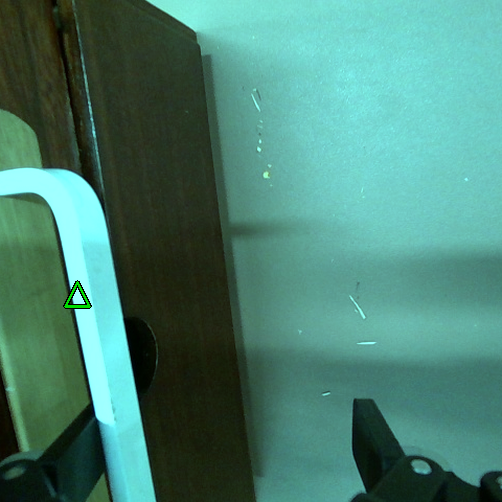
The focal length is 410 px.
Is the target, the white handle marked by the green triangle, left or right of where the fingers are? Left.
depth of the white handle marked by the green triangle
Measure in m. 0.126 metres.
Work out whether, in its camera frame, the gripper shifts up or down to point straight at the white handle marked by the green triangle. Up.
